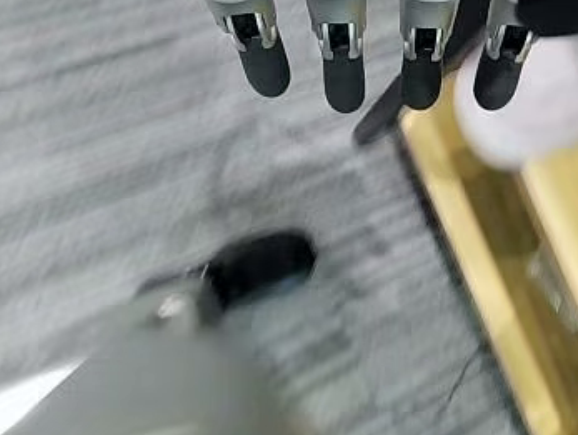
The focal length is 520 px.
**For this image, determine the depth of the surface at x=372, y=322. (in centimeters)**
59.8

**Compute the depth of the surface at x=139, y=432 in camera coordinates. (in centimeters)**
18.5

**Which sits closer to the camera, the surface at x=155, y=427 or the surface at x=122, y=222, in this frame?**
surface at x=155, y=427

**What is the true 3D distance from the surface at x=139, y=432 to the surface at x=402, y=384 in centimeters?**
47.1

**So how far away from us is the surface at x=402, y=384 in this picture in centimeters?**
60.1

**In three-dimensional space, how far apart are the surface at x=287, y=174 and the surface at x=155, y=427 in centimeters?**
43.0

